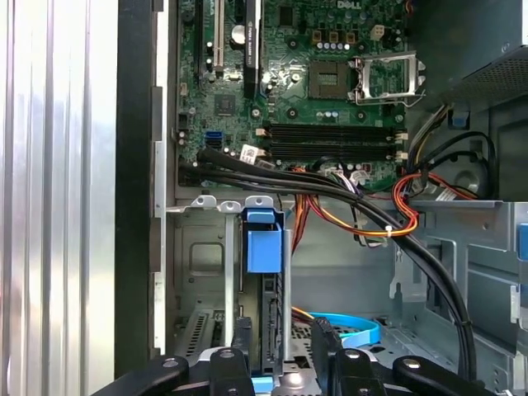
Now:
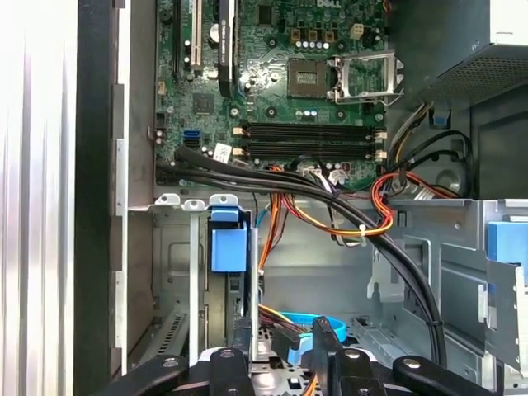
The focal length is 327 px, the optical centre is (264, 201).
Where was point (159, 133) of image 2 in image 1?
[182, 134]
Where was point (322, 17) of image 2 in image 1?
[343, 19]
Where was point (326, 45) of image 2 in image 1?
[347, 46]
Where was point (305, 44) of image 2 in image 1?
[326, 45]
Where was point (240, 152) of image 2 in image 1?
[262, 153]
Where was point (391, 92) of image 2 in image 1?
[412, 94]
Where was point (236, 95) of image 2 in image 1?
[257, 96]
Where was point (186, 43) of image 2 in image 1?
[209, 44]
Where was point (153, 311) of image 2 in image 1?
[175, 311]
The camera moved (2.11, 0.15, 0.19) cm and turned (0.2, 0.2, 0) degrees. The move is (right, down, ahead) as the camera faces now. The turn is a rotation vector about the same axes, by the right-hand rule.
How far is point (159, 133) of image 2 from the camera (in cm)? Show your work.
In image 1: (182, 134)
Lens distortion: small
Without the rotation = (182, 134) rotated by (-0.2, -0.2, 0) degrees = (181, 135)
Shift in x = 181 − 159 = 22 px
Pixels from centre = 181 − 264 = -83 px
Depth = (focal length × move right − pixels from centre × move ahead) / shift = (327 × 2.11 − (-83) × 0.19) / 22 = (689.97 − (-15.77)) / 22 = 705.74 / 22 = 32.1 cm
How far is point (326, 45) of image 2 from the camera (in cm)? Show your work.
In image 1: (347, 46)
Lens distortion: small
Without the rotation = (347, 46) rotated by (-0.2, -0.2, 0) degrees = (346, 48)
Shift in x = 346 − 326 = 20 px
Pixels from centre = 346 − 264 = 82 px
Depth = (focal length × move right − pixels from centre × move ahead) / shift = (327 × 2.11 − 82 × 0.19) / 20 = (689.97 − 15.58) / 20 = 674.39 / 20 = 33.7 cm
